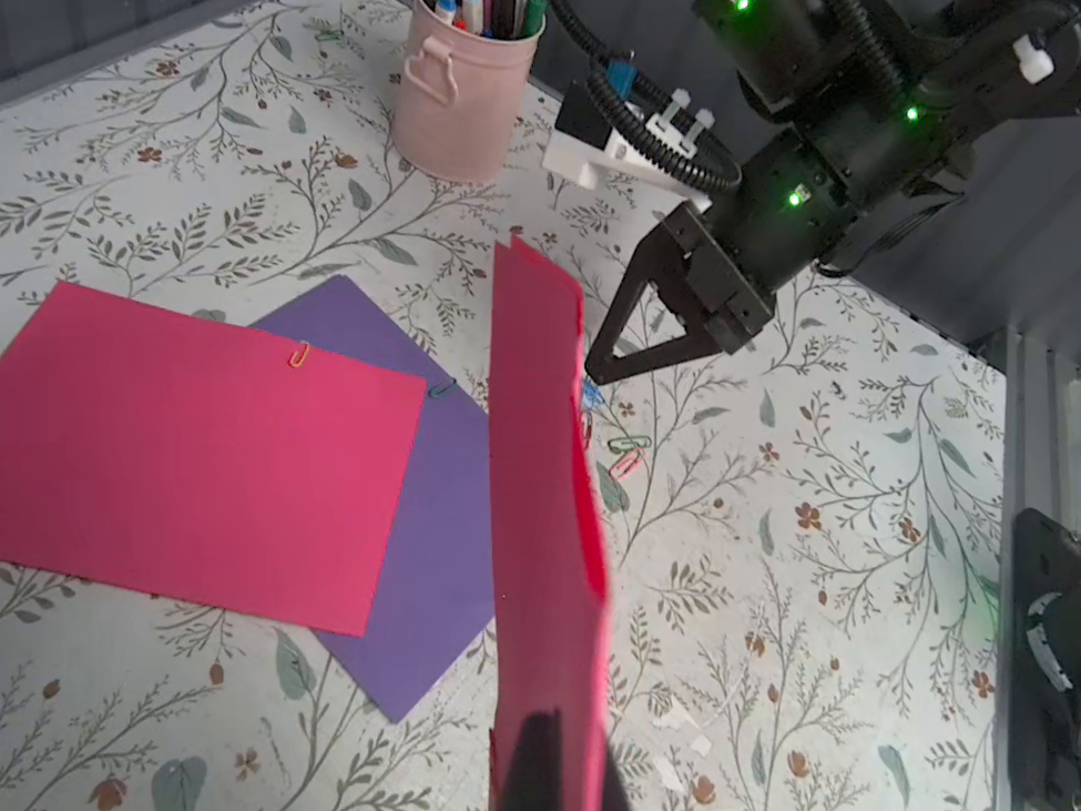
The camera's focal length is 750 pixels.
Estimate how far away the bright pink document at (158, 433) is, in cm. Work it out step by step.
True size ≈ 14.4 cm
Edges: (121, 586), (188, 316)
Size in pixels = √((188 − 121)² + (586 − 316)²) = 278 px
Depth = focal length × true size / size in pixels = 750 × 14.4 / 278 = 38.8 cm
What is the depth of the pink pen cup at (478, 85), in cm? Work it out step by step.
True size ≈ 8.6 cm
Edges: (404, 66), (524, 97)
Size in pixels = √((524 − 404)² + (97 − 66)²) = 124 px
Depth = focal length × true size / size in pixels = 750 × 8.6 / 124 = 52.0 cm
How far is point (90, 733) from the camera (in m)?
0.299
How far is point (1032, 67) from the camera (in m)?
0.277
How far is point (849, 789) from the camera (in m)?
0.381
